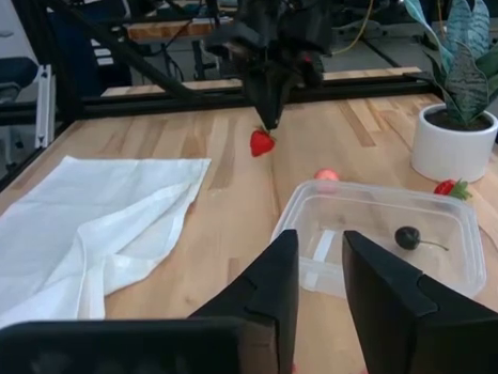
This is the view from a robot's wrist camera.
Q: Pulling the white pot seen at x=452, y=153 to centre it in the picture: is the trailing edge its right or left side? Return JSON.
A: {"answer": "right"}
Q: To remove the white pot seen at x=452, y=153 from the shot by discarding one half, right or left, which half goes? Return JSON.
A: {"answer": "right"}
